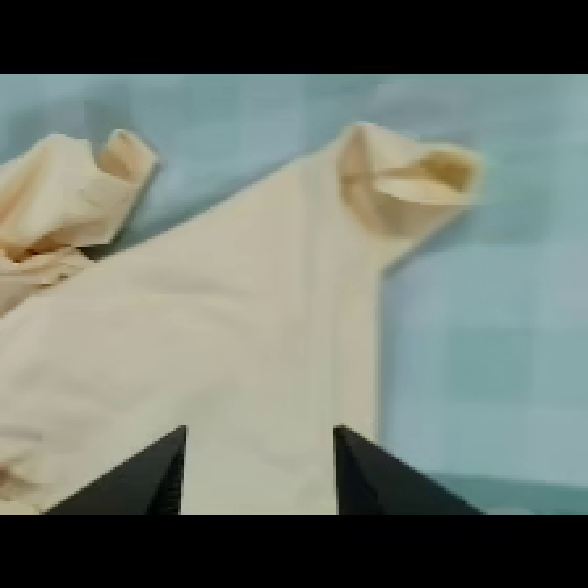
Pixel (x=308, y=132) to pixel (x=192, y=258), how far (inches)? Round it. Somewhere around 4 in.
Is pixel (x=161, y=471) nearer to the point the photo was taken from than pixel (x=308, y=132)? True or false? True
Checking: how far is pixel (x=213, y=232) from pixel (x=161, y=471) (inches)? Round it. Roughly 8 in in a straight line.
